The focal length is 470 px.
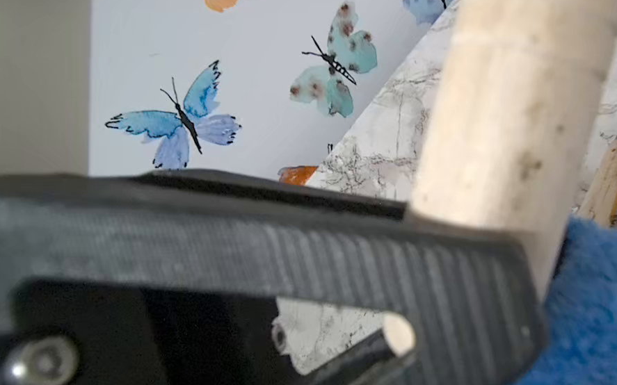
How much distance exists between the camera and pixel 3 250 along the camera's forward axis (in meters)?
0.06

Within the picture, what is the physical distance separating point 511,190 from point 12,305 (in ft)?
0.18

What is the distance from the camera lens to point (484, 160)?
5.7 cm

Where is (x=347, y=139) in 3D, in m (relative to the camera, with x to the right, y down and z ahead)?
(0.057, -0.065, 0.627)

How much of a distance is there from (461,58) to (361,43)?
65.4cm

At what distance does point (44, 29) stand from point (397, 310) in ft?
0.27

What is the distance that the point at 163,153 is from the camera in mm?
630

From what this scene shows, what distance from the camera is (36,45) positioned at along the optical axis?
0.317 feet

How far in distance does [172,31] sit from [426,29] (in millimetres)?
354

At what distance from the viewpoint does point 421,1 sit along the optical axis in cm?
70.0

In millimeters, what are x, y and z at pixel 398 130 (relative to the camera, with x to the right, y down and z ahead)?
(111, -69, 556)

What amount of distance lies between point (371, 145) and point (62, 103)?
0.49m

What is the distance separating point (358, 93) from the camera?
0.70m

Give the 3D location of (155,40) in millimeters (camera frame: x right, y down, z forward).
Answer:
(-163, -158, 602)

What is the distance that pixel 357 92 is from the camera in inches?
27.57

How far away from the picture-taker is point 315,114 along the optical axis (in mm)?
687

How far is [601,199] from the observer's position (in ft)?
0.96
